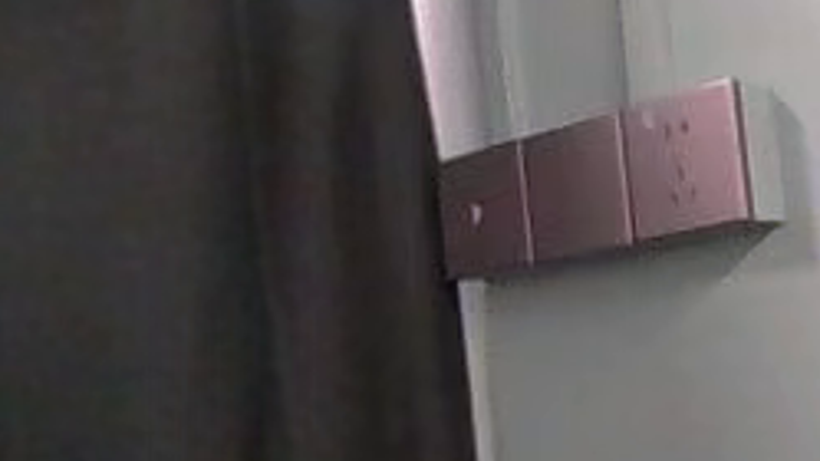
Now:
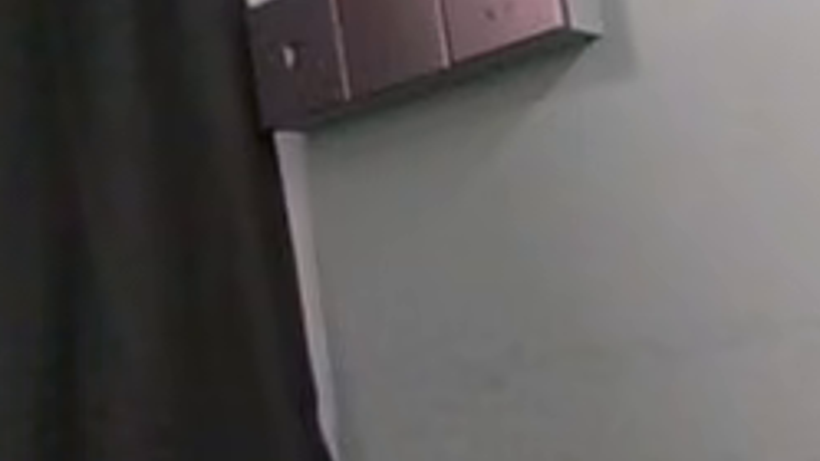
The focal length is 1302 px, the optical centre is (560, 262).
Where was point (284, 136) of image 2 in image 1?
[468, 285]
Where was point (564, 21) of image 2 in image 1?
[748, 212]
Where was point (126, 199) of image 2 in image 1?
[317, 347]
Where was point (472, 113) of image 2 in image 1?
[652, 285]
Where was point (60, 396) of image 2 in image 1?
out of view
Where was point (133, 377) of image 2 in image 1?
out of view
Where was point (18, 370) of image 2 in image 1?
out of view
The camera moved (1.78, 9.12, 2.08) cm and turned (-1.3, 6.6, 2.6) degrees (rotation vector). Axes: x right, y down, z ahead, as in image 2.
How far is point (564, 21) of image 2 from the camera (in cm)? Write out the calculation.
Same point in image 1: (748, 212)
Lens distortion: small
With the camera's turn undone = (748, 212) rotated by (1.3, -6.6, -2.6) degrees = (594, 178)
Disparity in y = 178 - 21 = 157 px
Pixels from centre = 178 - 262 = -84 px
Depth = (focal length * move down - pixels from centre * move ahead) / disparity = (1302 * 9.12 - (-84) * 2.08) / 157 = (11874.24 - (-174.72)) / 157 = 12048.96 / 157 = 76.7 cm
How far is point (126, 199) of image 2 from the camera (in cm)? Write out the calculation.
Same point in image 1: (317, 347)
Lens distortion: small
With the camera's turn undone = (317, 347) rotated by (1.3, -6.6, -2.6) degrees = (162, 334)
Disparity in y = 334 - 199 = 135 px
Pixels from centre = 334 - 262 = 72 px
Depth = (focal length * move down - pixels from centre * move ahead) / disparity = (1302 * 9.12 - 72 * 2.08) / 135 = (11874.24 - 149.76) / 135 = 11724.48 / 135 = 86.8 cm
